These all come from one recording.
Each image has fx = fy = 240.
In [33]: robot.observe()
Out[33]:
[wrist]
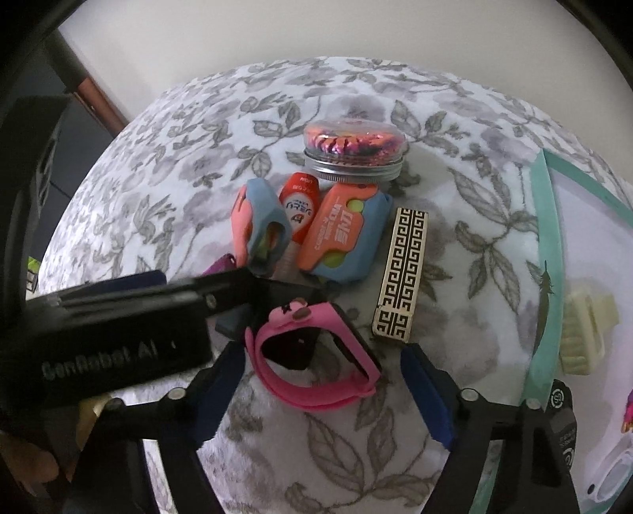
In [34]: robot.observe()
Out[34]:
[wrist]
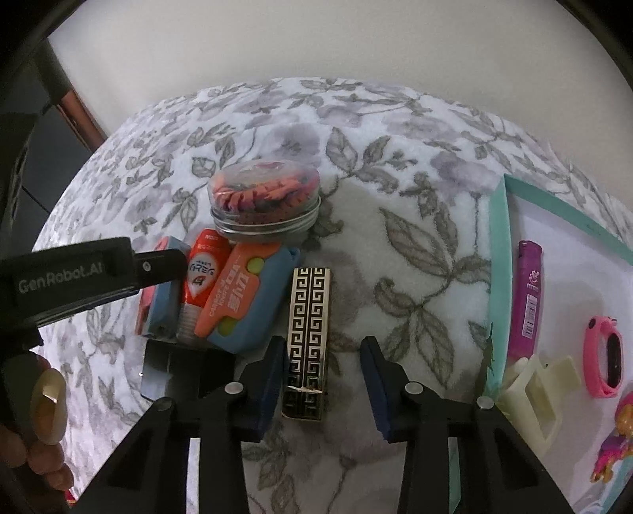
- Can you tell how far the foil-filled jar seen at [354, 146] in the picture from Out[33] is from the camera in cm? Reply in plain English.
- It's roughly 12.5 centimetres from the lens.
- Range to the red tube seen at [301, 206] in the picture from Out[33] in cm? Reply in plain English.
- Depth: 14.8 centimetres.
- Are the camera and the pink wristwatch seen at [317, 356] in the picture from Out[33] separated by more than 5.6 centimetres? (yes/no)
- Yes.
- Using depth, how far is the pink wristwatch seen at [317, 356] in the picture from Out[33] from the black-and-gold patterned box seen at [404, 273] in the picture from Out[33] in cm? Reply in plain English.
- Approximately 6.6 centimetres.
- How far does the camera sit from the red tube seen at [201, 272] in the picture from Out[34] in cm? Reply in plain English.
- It's about 13.4 centimetres away.
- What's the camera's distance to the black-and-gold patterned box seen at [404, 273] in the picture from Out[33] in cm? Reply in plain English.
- The camera is 12.3 centimetres from the black-and-gold patterned box seen at [404, 273] in the picture from Out[33].
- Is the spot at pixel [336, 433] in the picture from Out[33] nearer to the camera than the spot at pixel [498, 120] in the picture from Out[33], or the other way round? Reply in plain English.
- It's the spot at pixel [336, 433] in the picture from Out[33].
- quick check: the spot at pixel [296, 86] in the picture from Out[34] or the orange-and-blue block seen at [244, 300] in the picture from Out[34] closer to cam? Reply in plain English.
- The orange-and-blue block seen at [244, 300] in the picture from Out[34] is in front.
